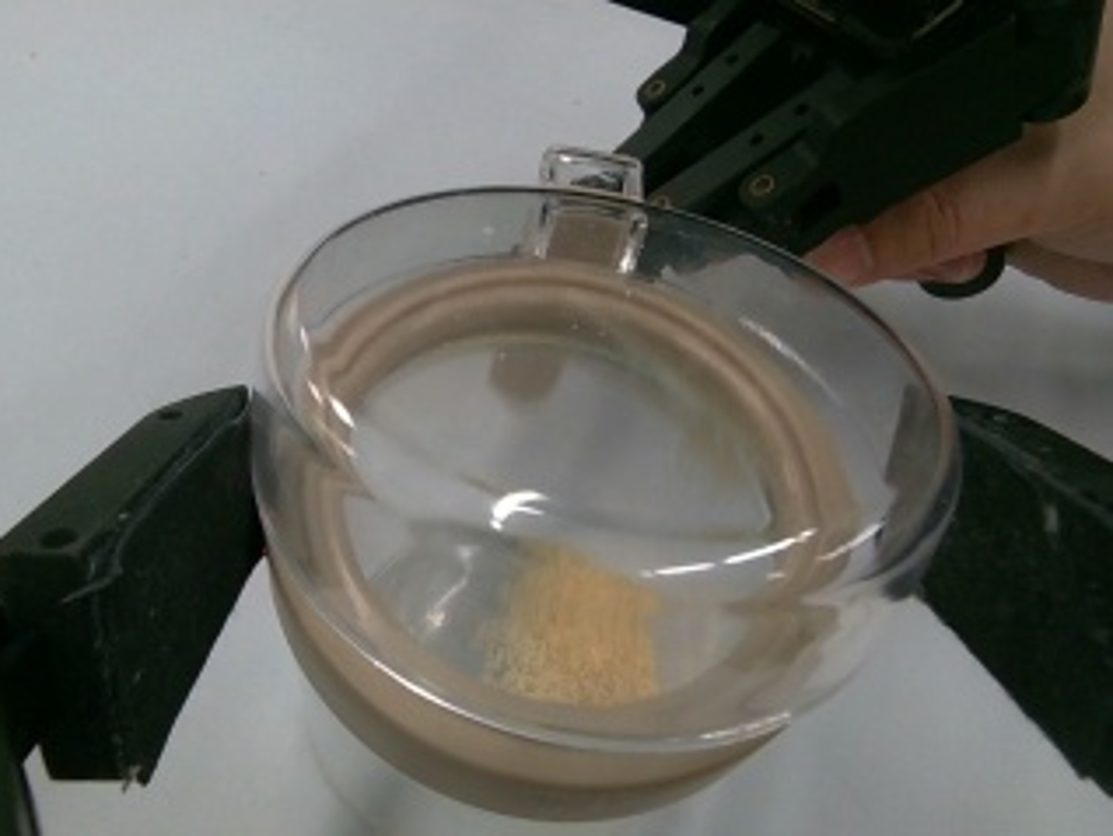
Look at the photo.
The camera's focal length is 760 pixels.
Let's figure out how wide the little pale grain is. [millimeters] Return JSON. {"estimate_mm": 15}
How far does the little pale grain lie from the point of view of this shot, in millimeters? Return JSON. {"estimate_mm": 78}
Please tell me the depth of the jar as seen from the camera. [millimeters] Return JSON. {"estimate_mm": 91}
